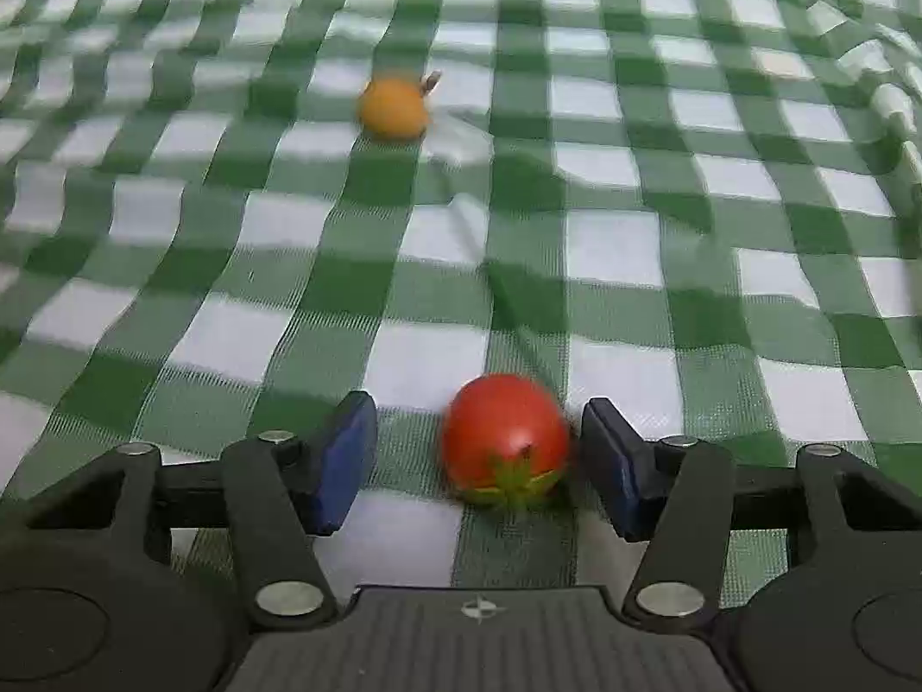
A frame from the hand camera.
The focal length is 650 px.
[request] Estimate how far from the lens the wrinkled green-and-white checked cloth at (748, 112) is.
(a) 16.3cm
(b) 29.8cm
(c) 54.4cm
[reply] (b)
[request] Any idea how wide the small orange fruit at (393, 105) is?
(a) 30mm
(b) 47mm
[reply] (a)
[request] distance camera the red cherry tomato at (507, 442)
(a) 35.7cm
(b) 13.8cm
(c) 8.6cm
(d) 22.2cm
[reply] (b)
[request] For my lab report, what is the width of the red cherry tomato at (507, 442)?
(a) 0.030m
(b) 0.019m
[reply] (a)
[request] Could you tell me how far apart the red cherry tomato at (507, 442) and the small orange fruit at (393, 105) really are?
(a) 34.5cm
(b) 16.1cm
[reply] (b)
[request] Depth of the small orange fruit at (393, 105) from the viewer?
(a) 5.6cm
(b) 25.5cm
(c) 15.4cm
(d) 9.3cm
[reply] (b)
